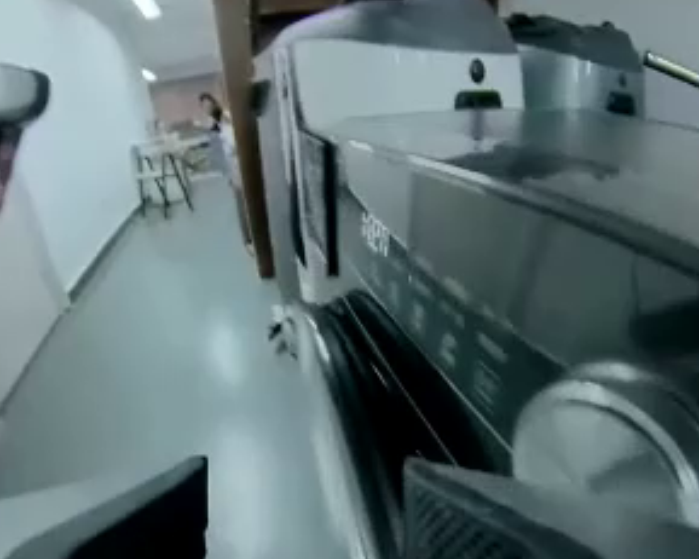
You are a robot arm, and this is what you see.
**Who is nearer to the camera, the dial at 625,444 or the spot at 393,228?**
That would be the dial at 625,444.

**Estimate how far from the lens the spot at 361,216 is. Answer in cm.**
The spot at 361,216 sits about 25.1 cm away.

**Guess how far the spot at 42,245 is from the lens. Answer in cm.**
About 163.6 cm from the camera.

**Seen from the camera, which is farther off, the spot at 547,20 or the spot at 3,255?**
The spot at 3,255.

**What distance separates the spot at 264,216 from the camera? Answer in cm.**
It's roughly 180.9 cm from the lens.

